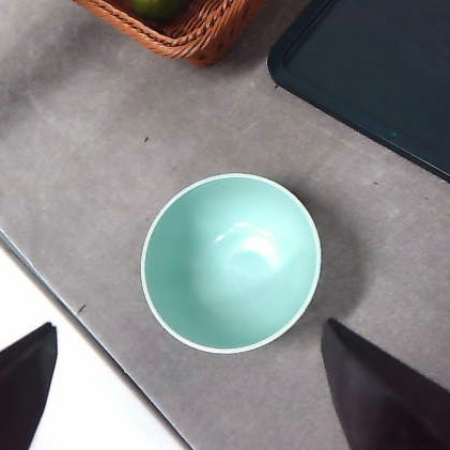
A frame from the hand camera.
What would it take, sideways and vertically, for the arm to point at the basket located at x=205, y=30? Needs 1.3 cm to the right and 7.4 cm up to point at the basket located at x=205, y=30.
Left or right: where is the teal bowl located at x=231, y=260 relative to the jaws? I'd say right.
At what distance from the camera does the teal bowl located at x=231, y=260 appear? About 36.7 cm.
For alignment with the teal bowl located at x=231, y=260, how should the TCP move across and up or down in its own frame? The sideways and vertical offset from the gripper's axis to the teal bowl located at x=231, y=260 is 3.2 cm to the right and 8.9 cm down.
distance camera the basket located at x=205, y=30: 37.8 cm from the camera.
